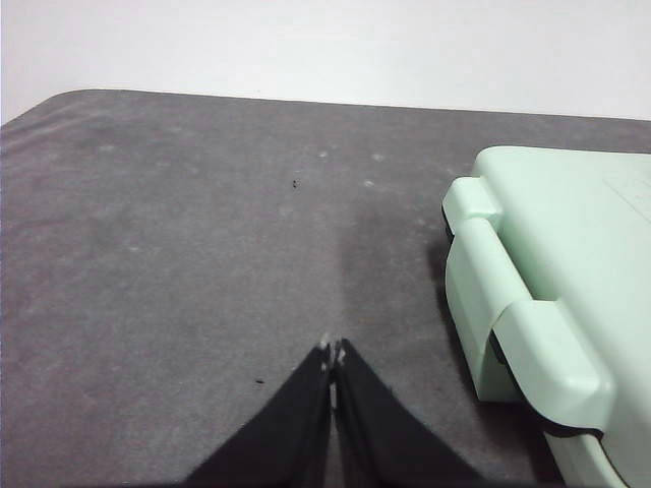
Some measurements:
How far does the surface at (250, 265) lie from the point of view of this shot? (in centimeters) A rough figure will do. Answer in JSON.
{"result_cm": 34}
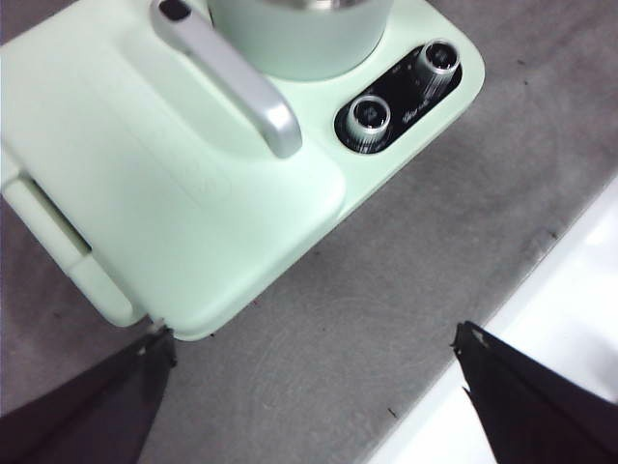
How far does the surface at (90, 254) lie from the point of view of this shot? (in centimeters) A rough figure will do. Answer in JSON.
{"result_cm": 29}
